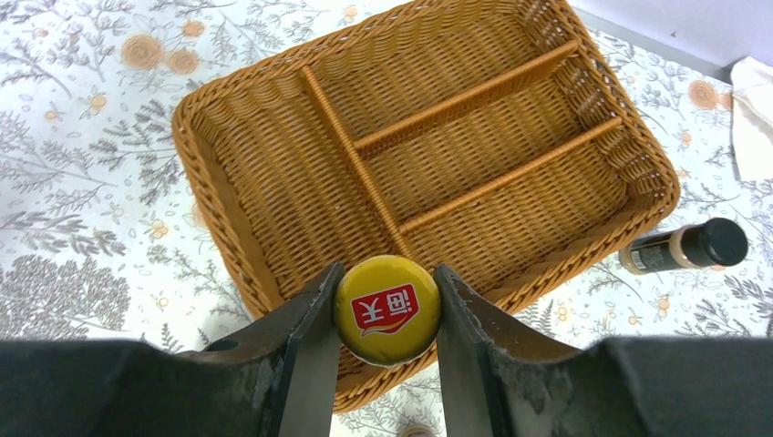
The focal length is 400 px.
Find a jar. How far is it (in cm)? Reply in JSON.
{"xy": [706, 245], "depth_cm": 32.1}
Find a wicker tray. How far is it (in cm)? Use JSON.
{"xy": [436, 138], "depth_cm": 41.0}
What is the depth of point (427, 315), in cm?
11.7
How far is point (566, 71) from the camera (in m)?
0.420
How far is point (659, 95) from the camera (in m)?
0.470
